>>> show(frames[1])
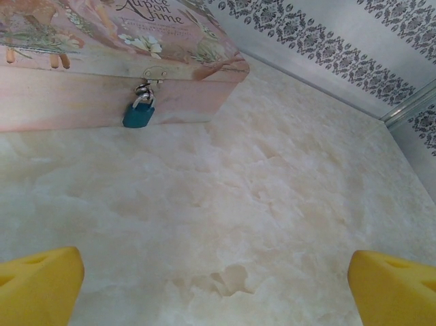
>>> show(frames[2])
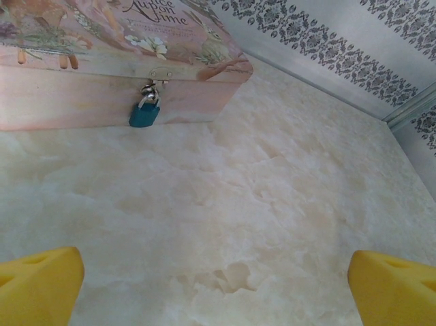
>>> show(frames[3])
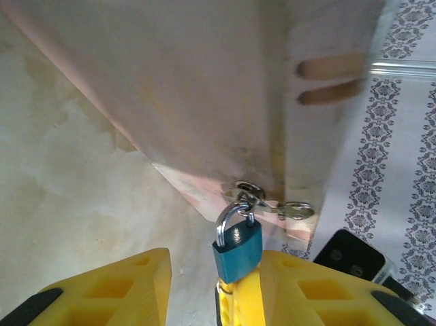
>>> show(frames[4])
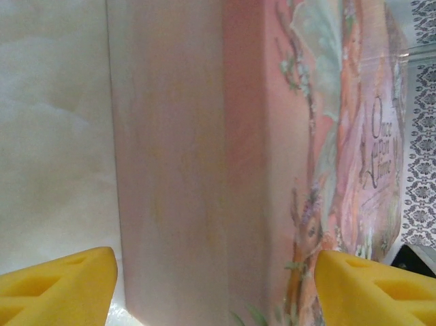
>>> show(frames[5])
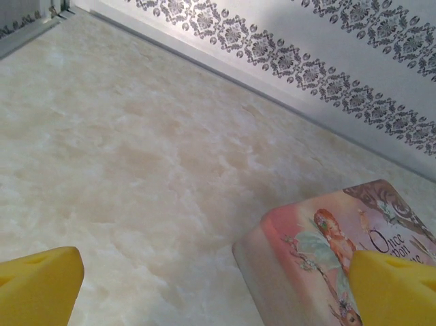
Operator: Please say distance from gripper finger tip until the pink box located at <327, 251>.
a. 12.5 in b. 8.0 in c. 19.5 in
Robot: b
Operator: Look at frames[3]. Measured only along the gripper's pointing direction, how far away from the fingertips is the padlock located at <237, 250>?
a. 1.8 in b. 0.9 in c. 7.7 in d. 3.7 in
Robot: b
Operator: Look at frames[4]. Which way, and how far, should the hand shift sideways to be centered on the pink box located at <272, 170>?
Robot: 0.6 in to the right
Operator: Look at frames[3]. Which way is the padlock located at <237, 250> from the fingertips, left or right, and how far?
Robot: 0.4 in to the right
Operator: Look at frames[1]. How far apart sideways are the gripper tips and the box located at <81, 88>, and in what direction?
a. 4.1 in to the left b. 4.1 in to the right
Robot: a
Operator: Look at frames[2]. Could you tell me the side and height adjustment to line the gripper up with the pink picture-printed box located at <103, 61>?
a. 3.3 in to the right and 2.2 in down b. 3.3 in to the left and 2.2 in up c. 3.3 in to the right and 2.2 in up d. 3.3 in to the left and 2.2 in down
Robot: b
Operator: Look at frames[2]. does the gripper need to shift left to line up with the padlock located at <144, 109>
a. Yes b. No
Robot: a
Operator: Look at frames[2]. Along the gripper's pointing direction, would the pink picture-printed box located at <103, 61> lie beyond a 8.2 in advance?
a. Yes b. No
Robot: b
